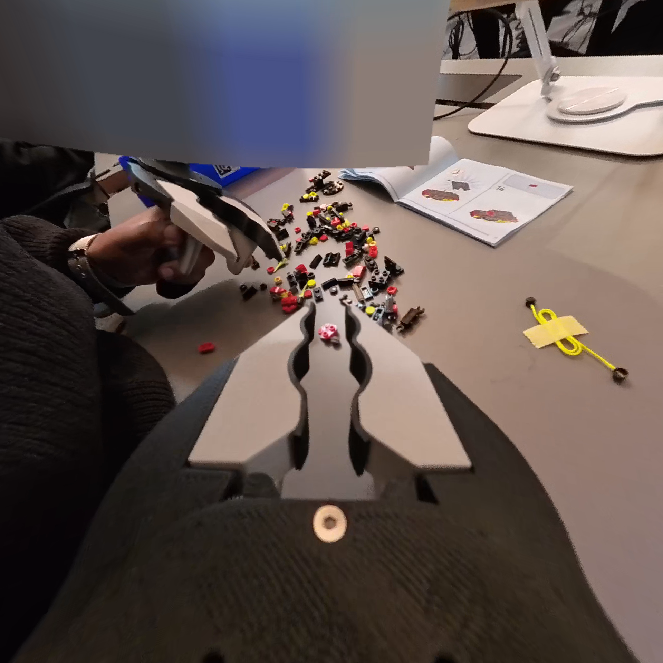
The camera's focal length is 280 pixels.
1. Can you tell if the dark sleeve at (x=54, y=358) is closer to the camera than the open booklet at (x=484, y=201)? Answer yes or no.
yes
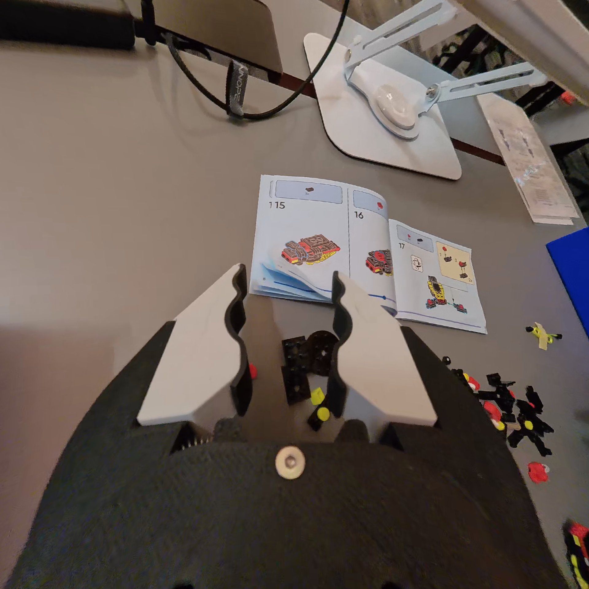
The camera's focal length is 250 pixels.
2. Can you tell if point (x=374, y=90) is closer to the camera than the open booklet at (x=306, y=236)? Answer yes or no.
no
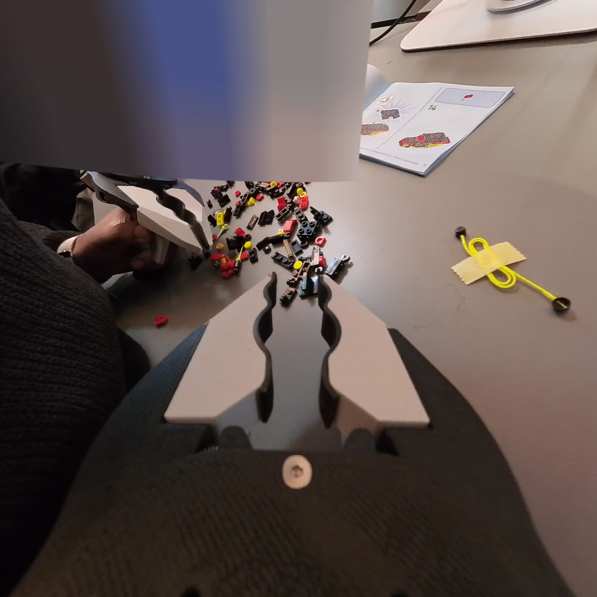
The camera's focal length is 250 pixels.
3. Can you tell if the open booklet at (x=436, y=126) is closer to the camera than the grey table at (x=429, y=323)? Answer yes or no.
no
